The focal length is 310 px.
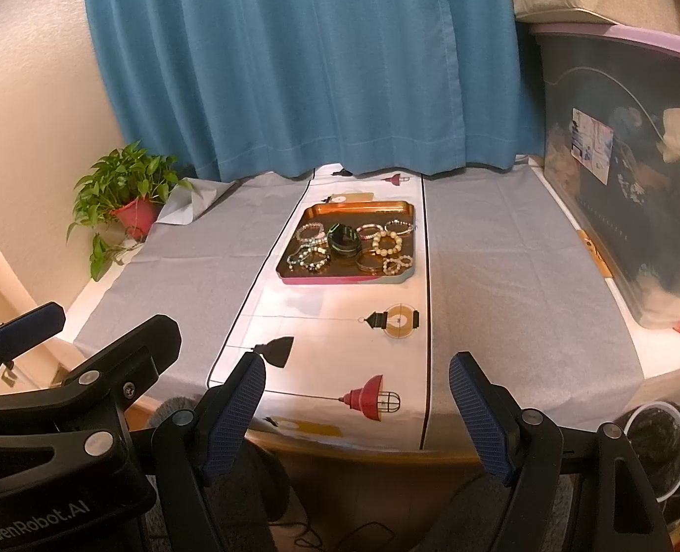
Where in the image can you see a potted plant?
(131,196)

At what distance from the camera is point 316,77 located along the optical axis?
2.244 feet

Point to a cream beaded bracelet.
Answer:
(387,242)

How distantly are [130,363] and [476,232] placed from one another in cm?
59.8

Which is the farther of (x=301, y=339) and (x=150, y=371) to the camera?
(x=301, y=339)

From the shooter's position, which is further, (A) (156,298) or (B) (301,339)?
(A) (156,298)

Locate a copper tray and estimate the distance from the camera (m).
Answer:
(344, 279), 0.514 m

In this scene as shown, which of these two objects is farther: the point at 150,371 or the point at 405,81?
the point at 405,81

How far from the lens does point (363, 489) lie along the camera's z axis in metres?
0.681

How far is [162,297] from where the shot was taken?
59.7 centimetres

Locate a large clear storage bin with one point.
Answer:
(651, 186)

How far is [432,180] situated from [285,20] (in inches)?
23.21

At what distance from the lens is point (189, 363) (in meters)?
0.451

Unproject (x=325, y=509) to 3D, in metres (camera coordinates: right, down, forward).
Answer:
(-0.049, 0.636, 0.651)

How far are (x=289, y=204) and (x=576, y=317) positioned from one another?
69.8 cm

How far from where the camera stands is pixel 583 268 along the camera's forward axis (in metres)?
0.420

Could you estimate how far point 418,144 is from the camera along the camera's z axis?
687mm

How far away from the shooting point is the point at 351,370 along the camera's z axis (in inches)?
15.58

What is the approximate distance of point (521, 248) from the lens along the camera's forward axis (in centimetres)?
49.9

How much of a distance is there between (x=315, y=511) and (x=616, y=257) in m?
0.923

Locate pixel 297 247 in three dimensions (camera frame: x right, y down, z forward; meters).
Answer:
(-0.086, -0.057, 0.616)
